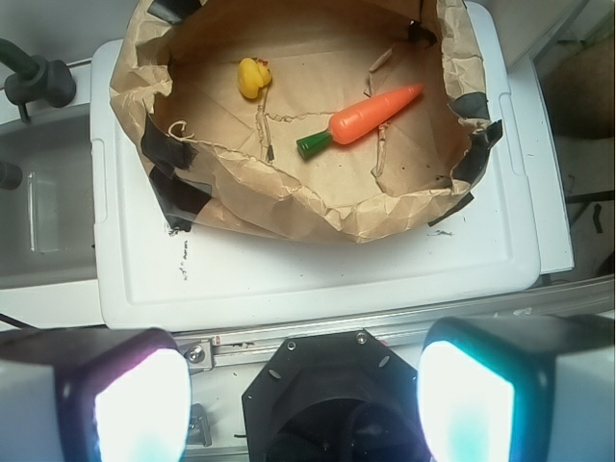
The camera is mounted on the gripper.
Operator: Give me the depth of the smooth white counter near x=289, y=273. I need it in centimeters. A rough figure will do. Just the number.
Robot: 28
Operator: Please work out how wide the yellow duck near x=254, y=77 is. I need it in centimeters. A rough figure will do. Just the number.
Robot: 3
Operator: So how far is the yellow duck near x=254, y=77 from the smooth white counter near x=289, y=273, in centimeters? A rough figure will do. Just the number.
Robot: 18
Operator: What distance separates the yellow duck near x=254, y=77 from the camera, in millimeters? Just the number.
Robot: 275
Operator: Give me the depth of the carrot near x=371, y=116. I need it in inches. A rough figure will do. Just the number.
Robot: 11
